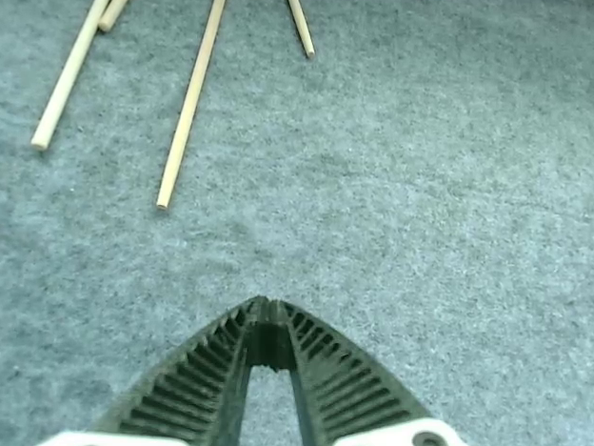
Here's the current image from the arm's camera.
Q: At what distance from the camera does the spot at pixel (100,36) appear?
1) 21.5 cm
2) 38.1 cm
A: 1)
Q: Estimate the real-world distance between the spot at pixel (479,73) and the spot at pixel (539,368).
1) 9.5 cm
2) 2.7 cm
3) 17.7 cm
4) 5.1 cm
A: 3)
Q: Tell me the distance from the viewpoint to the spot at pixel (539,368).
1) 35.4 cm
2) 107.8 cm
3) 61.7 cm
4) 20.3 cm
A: 4)
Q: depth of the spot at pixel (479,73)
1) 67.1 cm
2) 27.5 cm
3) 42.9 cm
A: 2)
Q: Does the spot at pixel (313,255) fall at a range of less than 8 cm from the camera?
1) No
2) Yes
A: 1)
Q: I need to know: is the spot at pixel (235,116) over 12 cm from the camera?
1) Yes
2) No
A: 1)
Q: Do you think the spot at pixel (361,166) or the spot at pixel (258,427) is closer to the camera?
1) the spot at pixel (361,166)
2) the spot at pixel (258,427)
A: 2)
